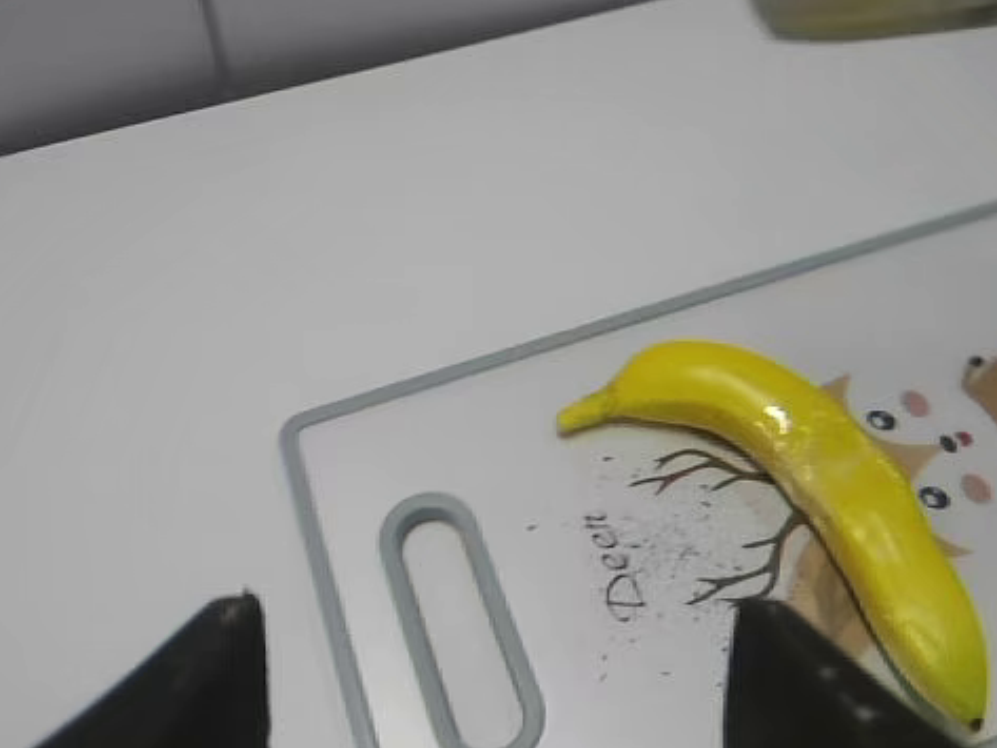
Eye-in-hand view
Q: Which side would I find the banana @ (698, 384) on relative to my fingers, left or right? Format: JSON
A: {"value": "right"}
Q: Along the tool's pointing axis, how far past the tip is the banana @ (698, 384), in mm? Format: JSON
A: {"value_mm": 288}
